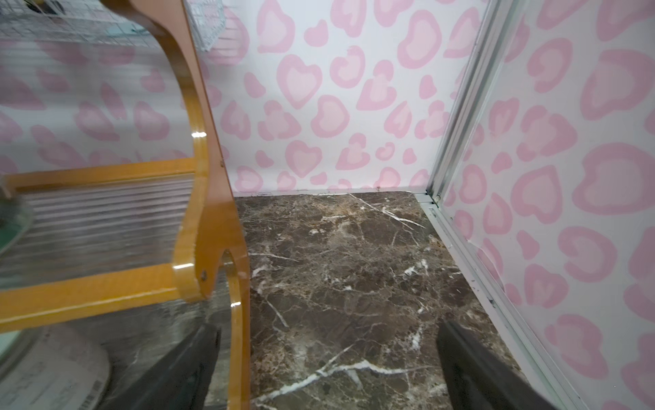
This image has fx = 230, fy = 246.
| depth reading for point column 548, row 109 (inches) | 12.0 |
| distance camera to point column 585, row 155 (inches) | 10.5 |
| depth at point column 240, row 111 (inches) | 16.0 |
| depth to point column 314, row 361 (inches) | 9.7 |
